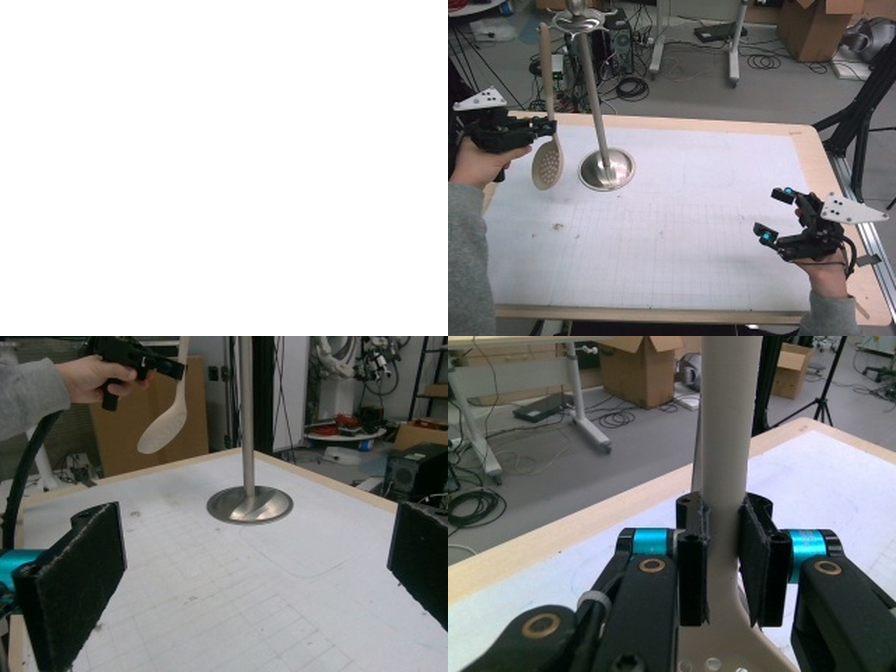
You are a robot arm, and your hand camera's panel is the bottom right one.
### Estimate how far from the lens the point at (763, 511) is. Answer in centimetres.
I'd estimate 8.8 cm.

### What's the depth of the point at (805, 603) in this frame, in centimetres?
Roughly 6.6 cm.

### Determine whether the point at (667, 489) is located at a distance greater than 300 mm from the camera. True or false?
True.

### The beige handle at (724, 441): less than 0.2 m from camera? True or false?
True.

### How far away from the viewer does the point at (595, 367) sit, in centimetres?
It's roughly 252.9 cm from the lens.

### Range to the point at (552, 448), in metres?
Estimated at 1.815 m.

